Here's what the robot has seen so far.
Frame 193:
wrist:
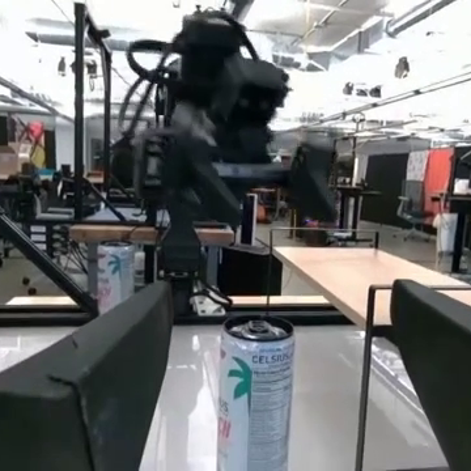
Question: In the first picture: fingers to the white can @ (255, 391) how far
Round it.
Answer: 21 centimetres

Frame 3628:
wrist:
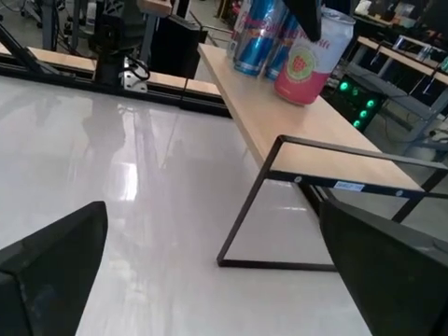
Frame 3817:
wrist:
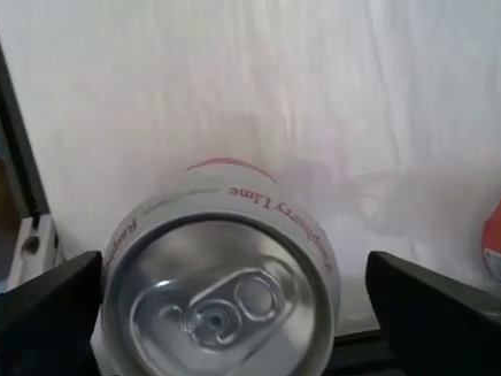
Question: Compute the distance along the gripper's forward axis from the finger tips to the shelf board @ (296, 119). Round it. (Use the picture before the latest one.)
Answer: 30 centimetres

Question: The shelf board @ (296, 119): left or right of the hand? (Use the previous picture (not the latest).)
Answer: right

